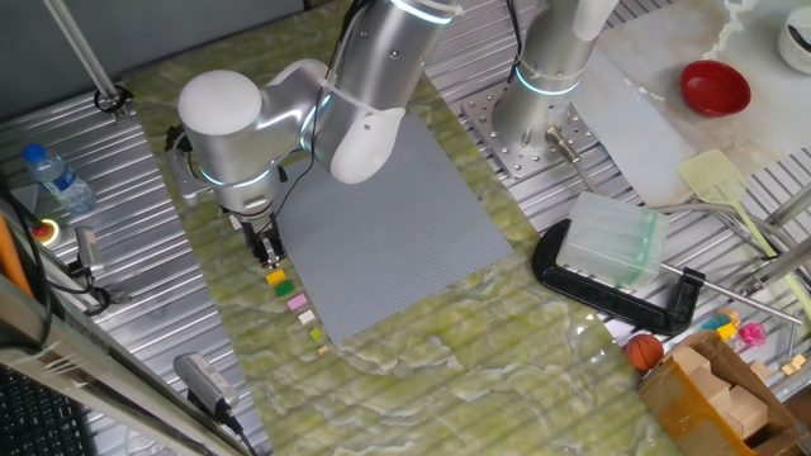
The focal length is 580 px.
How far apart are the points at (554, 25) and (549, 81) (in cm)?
11.7
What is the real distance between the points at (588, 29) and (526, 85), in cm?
17.2
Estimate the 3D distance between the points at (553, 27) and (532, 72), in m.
0.106
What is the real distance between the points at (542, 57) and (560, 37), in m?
0.055
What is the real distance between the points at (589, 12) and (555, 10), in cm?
6.2
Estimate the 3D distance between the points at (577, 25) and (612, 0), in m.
0.063
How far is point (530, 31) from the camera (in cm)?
102.0
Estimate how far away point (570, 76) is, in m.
1.047
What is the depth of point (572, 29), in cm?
94.3
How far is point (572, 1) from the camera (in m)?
0.893
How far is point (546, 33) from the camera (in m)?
0.980
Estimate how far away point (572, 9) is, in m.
0.904
